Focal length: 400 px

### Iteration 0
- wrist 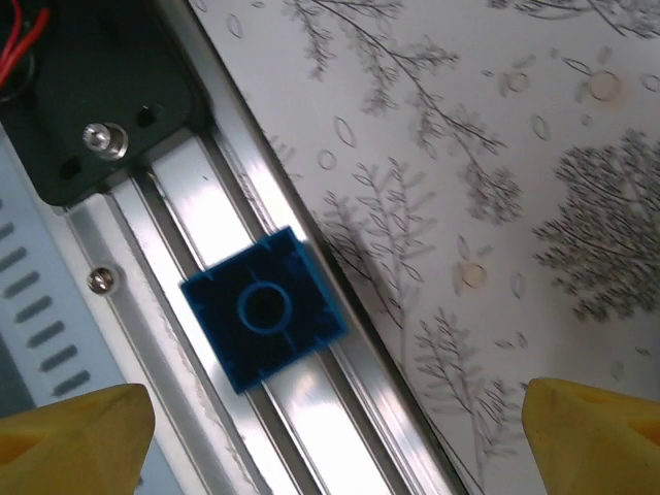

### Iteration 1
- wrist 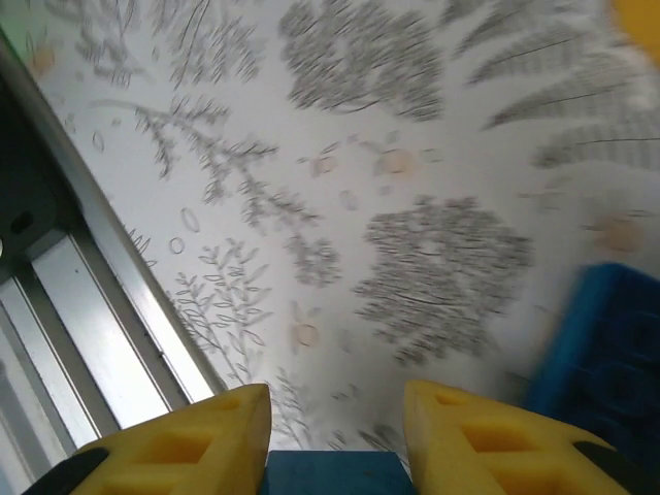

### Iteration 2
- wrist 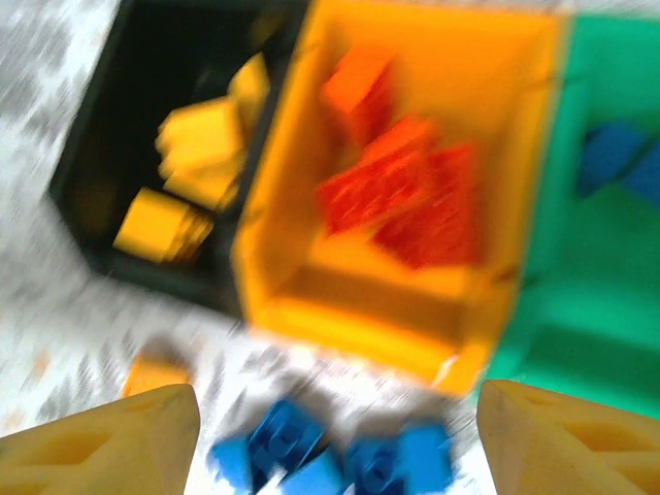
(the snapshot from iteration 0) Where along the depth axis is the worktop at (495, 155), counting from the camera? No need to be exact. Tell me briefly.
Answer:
Roughly 5in from the viewpoint.
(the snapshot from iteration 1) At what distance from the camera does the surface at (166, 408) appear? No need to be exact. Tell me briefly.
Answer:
Roughly 6in from the viewpoint.
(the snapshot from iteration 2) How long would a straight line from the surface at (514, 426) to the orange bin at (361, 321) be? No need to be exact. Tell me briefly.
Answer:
About 5in, straight-line.
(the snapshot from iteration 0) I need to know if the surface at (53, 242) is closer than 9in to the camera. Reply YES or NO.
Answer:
YES.
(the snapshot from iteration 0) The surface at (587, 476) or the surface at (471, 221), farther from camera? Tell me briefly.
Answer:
Looks like the surface at (471, 221).
